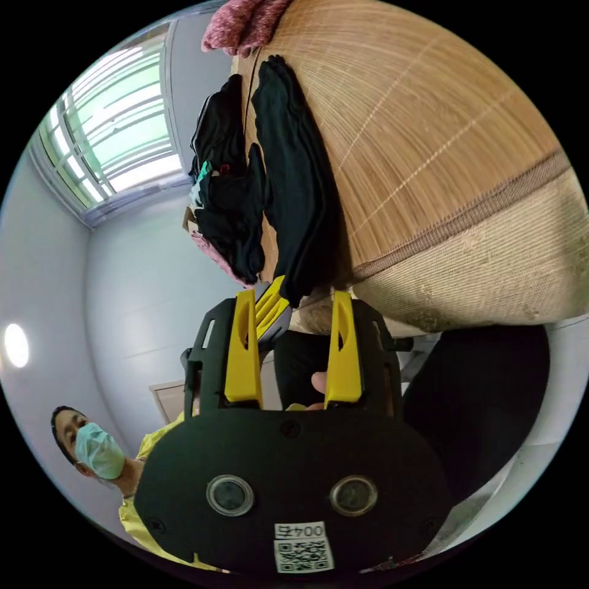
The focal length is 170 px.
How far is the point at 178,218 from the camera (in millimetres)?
2237

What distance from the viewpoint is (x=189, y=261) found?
2.226 meters

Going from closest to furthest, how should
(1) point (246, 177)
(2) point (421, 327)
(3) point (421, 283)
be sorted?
(3) point (421, 283), (2) point (421, 327), (1) point (246, 177)

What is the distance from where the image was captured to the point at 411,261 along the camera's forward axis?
0.117 meters

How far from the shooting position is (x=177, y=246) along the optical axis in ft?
7.196

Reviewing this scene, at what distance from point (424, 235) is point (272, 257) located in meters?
0.533

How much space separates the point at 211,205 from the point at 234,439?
85.1 centimetres

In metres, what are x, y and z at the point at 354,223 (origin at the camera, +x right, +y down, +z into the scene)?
(0.068, -0.085, 0.171)

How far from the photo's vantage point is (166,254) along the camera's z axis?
213.5 cm

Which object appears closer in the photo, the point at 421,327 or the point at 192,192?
the point at 421,327

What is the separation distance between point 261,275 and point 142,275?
7.835 ft

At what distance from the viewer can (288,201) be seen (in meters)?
0.284

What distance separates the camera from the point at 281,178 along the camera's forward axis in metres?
0.288

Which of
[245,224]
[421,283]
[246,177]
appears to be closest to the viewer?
[421,283]

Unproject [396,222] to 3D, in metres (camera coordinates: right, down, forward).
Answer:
(0.085, -0.065, 0.119)

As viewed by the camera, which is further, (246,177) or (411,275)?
(246,177)

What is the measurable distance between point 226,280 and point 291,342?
6.557 ft

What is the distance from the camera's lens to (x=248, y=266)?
90.5 cm

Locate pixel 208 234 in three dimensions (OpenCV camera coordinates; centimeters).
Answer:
(-42.1, -32.6, 74.9)

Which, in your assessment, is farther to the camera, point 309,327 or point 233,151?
point 233,151

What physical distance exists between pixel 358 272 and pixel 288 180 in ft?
0.696

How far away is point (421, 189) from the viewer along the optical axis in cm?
8.7

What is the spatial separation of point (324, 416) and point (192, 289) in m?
2.597
